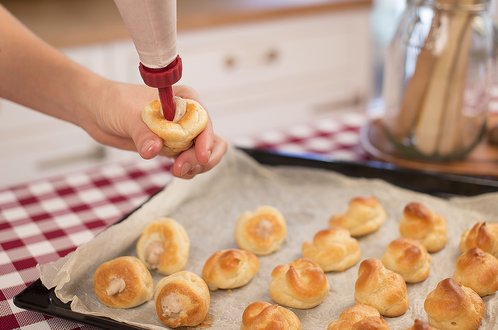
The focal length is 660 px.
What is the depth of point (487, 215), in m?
0.650
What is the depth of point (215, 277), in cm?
56.9
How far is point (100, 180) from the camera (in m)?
0.747
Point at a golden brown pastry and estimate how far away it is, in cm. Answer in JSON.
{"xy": [177, 127], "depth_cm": 52.8}
